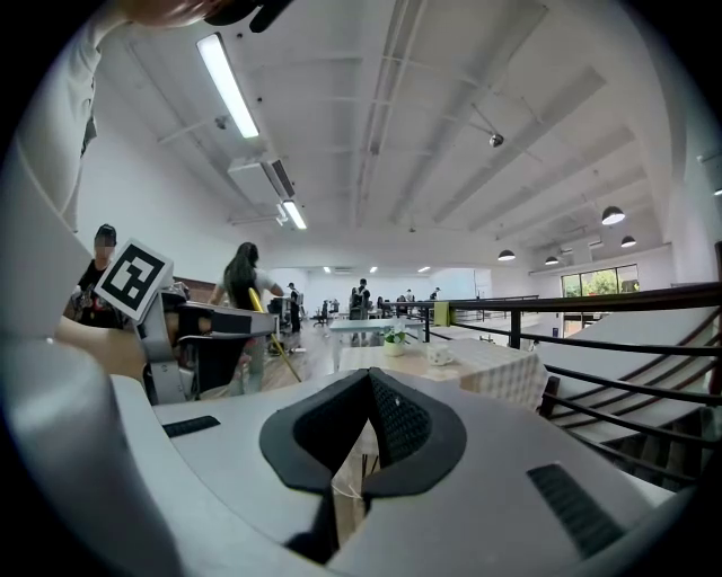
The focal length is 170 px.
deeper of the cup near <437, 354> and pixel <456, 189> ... pixel <456, 189>
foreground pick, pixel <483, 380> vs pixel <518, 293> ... pixel <483, 380>
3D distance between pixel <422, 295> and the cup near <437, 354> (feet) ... 16.2
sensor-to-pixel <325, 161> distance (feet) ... 8.2
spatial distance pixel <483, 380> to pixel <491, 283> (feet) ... 18.2
